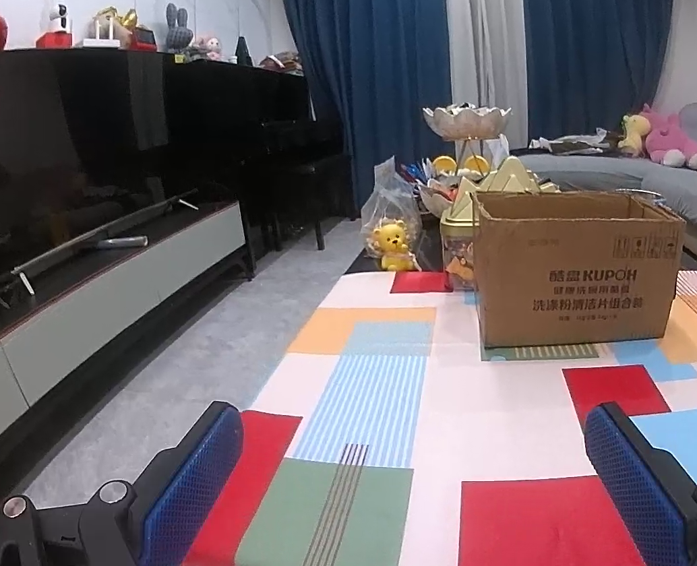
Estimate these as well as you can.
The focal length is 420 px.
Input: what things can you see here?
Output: a cardboard box, a patchwork tablecloth, a yellow bear figure, a tiered dish, a tv, blue curtains, a grey sofa and some plush toys.
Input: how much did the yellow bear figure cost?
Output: can't tell from the photo
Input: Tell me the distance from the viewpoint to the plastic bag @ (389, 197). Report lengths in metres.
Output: 0.764 m
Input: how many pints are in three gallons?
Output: there are 24 pints in three gallons.
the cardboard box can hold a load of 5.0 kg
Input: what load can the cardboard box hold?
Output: 5.0 kg
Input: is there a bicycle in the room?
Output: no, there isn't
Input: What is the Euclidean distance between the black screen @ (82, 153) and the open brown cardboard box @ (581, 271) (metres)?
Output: 1.618 m
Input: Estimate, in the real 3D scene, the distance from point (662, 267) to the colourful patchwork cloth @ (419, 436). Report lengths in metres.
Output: 0.321 m
